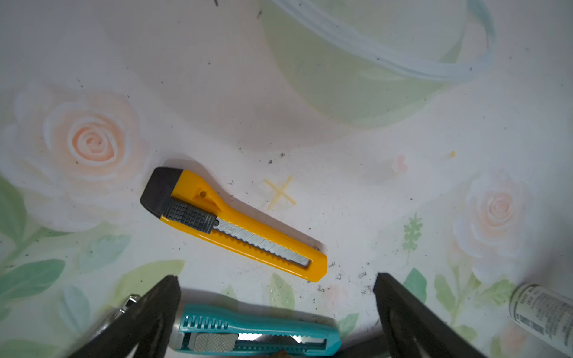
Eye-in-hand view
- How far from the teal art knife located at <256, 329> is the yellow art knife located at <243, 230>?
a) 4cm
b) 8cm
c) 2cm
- b)
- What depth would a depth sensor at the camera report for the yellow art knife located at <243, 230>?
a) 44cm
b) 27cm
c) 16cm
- c)
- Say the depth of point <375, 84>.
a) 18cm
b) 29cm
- a)
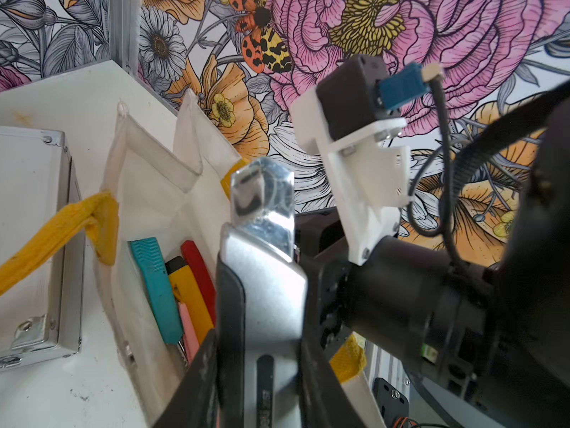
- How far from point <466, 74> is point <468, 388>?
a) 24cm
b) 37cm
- b)
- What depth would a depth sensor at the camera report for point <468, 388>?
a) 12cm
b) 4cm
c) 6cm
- a)
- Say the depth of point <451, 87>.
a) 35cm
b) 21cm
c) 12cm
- a)
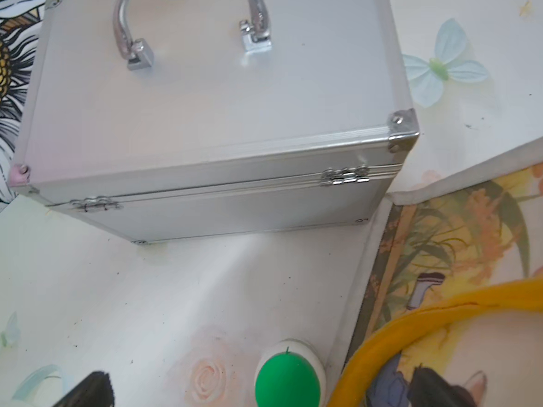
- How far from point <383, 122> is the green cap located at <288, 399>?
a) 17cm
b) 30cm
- a)
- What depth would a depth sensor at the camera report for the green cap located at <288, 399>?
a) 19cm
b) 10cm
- a)
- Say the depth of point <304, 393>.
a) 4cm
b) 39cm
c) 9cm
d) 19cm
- d)
